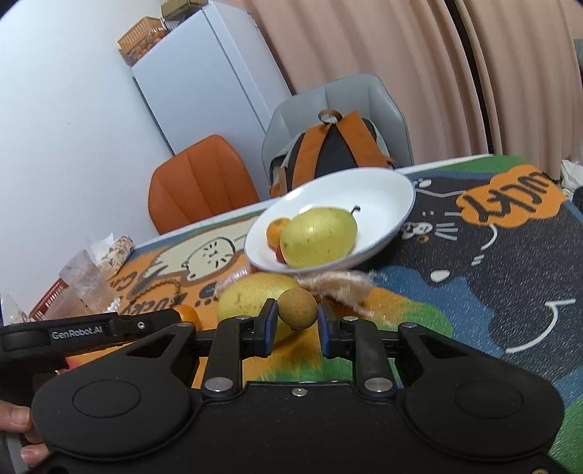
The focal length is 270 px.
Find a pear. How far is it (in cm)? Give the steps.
Pixel: (320, 236)
Endpoints: (280, 242), (357, 229)
Span in pixels = √((357 − 280)² + (242 − 229)²) = 78 px
True span ≈ 7.6 cm
Depth = focal length × true span ÷ span in pixels = 270 × 7.6 ÷ 78 = 26.3 cm
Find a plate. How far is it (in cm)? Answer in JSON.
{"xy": [383, 193], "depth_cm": 32.3}
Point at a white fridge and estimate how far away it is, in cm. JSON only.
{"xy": [213, 76], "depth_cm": 93.3}
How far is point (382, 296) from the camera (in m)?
0.226
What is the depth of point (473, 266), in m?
0.203
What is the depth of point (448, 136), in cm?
125.4
